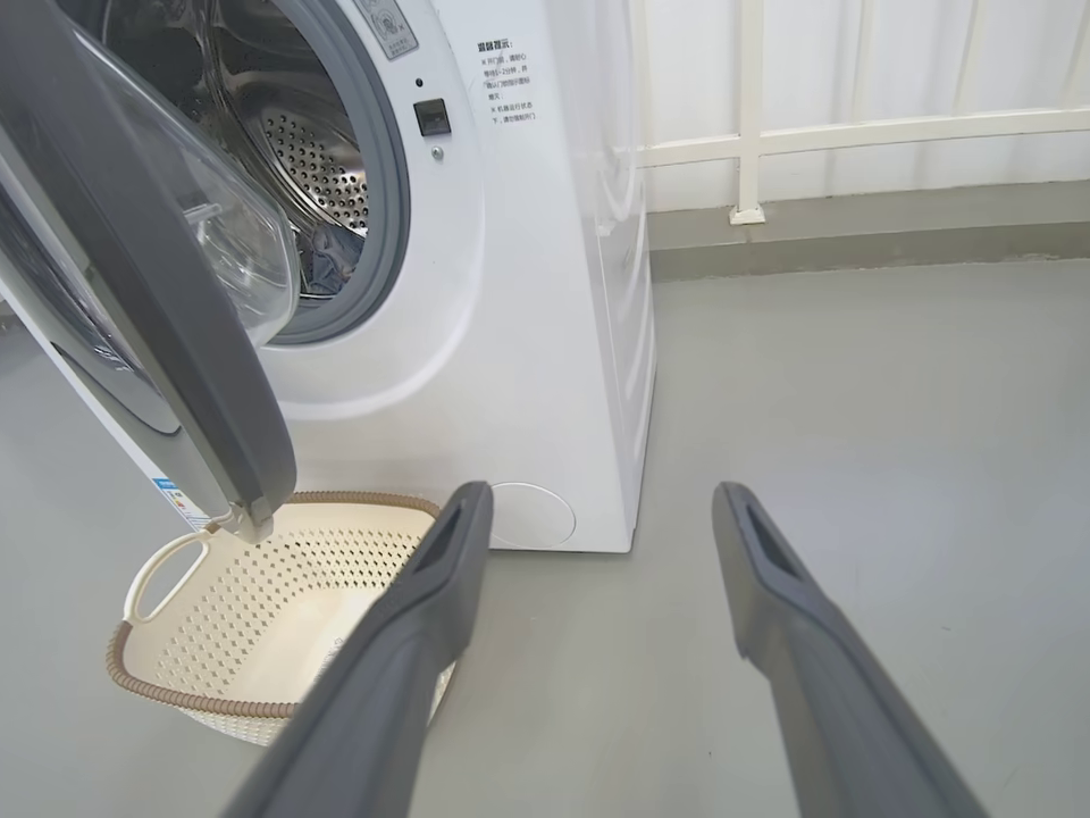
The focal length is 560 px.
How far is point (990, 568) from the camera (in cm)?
50.7
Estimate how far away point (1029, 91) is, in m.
0.901
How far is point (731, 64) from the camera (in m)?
0.935
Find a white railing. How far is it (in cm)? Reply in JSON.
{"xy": [753, 143], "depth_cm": 98.2}
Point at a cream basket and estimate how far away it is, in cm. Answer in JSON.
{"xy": [224, 654], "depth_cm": 54.1}
